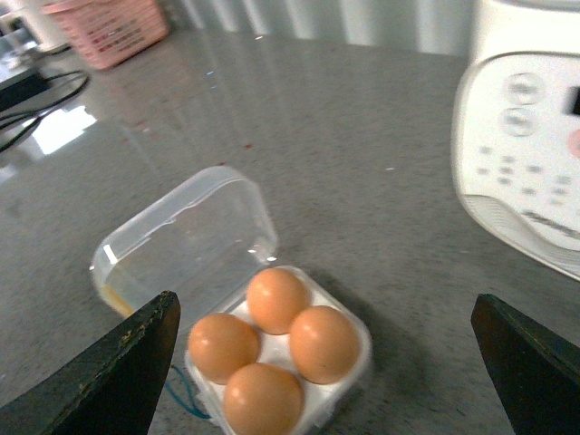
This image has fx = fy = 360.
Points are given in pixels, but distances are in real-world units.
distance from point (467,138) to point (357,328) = 13.4 cm
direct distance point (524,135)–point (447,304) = 12.0 cm
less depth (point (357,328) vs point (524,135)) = point (524,135)
